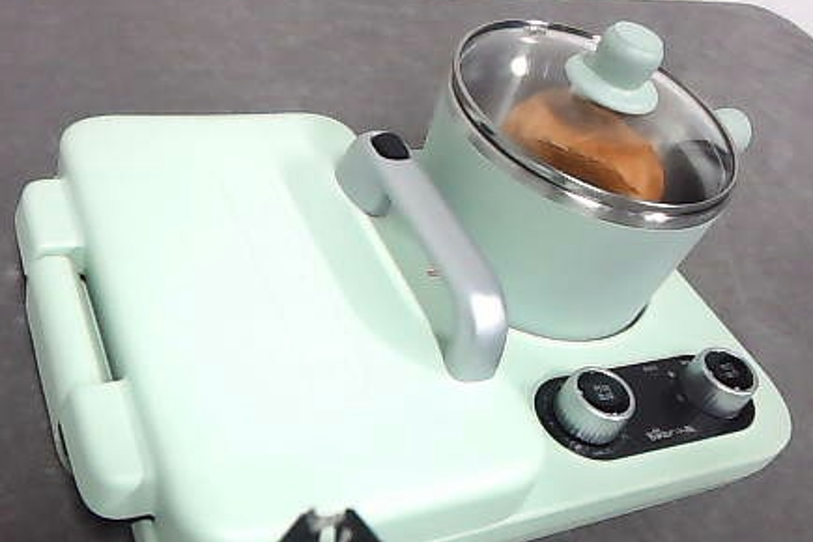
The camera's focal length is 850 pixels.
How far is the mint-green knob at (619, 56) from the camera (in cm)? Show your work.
Real size ≈ 4.3 cm
Endpoints: (604, 104), (631, 23)
Size in pixels = √((631 − 604)² + (104 − 23)²) = 85 px
Depth = focal length × real size / size in pixels = 850 × 4.3 / 85 = 43.0 cm
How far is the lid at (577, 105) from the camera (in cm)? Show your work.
Real size ≈ 15.1 cm
Endpoints: (455, 62), (735, 162)
Size in pixels = √((735 − 455)² + (162 − 62)²) = 297 px
Depth = focal length × real size / size in pixels = 850 × 15.1 / 297 = 43.2 cm
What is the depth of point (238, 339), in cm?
35.4
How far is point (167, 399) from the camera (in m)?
0.326
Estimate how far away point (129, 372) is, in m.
0.336
